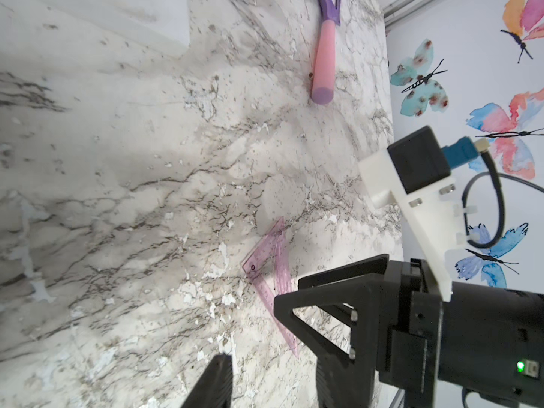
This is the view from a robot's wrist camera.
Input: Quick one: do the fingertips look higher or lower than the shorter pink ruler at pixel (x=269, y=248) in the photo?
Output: lower
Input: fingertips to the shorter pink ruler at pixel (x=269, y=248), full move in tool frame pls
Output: left: 0.2 inches; down: 1.4 inches; forward: 5.4 inches
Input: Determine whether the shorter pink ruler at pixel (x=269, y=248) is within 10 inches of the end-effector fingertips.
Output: yes
